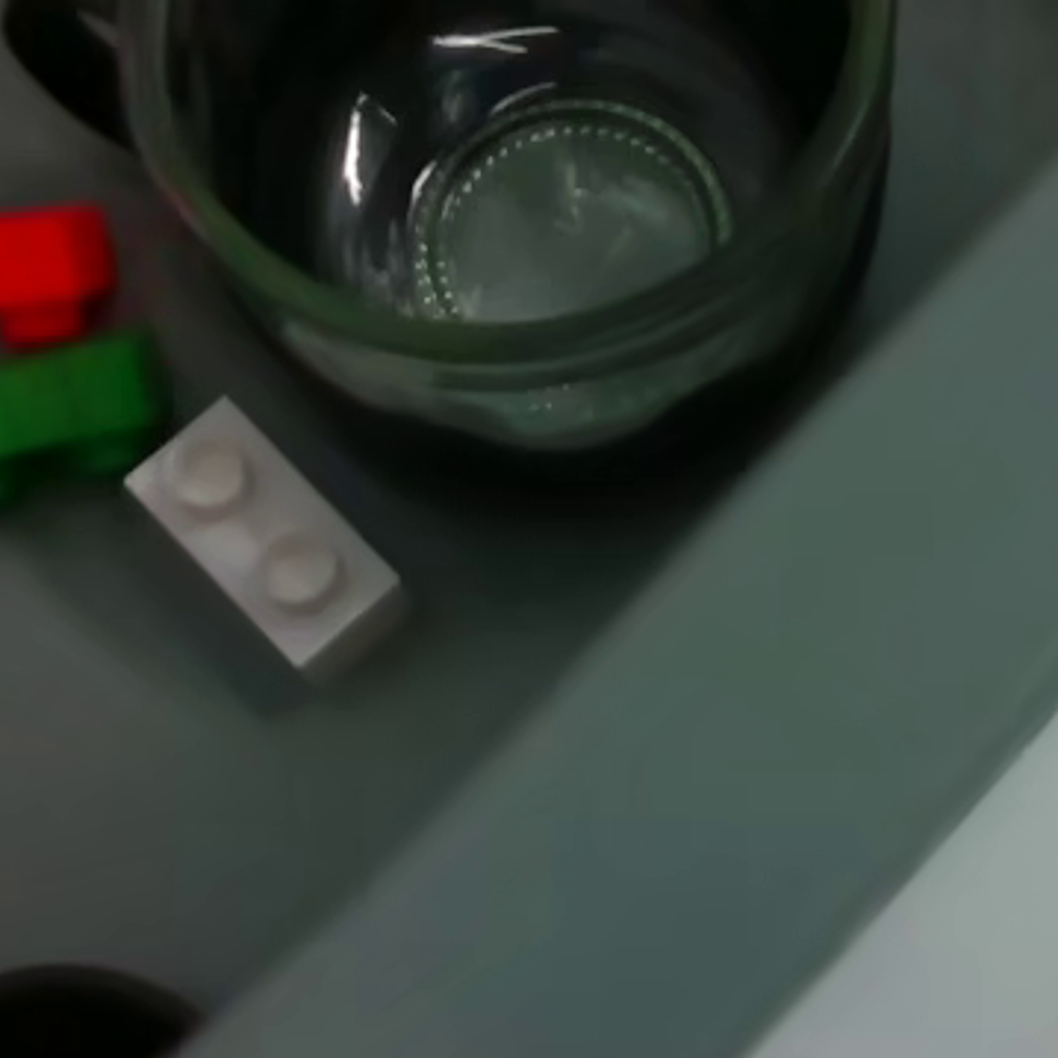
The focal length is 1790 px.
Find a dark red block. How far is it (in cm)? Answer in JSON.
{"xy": [27, 272], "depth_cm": 21.3}
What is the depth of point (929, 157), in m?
0.224
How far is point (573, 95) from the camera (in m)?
0.221
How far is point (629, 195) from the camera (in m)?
0.223
